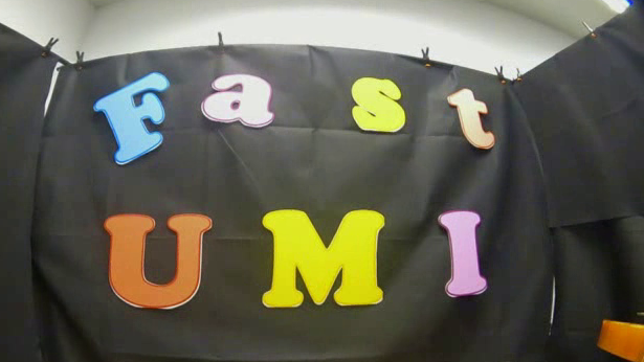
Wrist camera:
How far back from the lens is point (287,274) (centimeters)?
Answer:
85.9 centimeters.
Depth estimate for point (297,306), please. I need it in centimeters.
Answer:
83.8 centimeters.
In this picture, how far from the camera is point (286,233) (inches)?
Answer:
35.2 inches.
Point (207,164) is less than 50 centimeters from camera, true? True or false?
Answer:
False.
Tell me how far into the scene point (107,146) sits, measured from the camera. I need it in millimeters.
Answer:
865 millimeters.
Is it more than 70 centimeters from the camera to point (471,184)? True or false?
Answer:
True.
